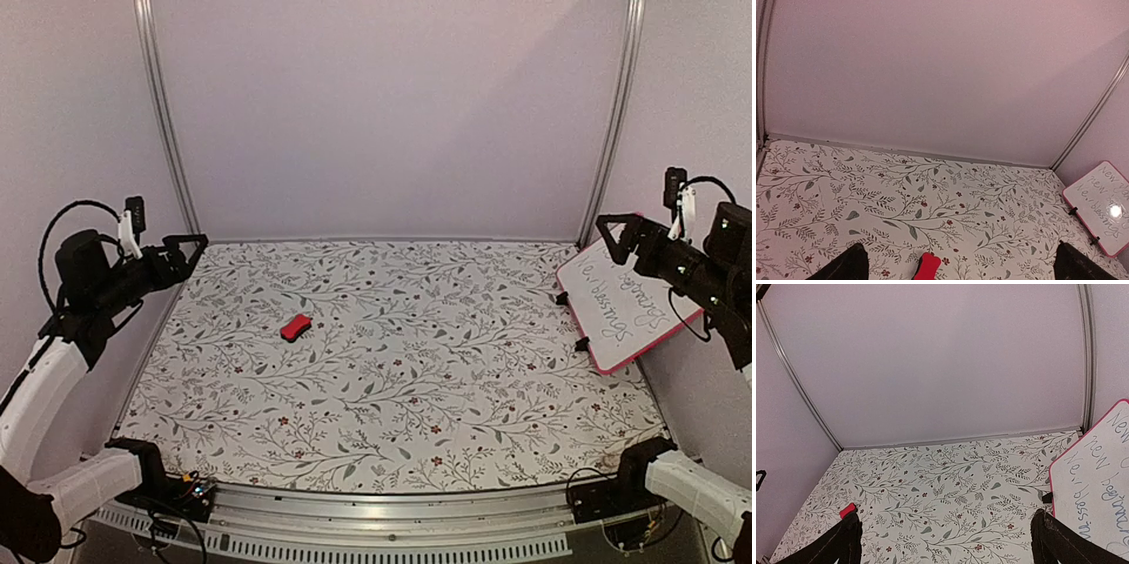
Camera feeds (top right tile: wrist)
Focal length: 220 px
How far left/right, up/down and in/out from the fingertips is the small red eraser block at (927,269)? 6.2cm left, 26.7cm down and 16.1cm forward, gripper frame.
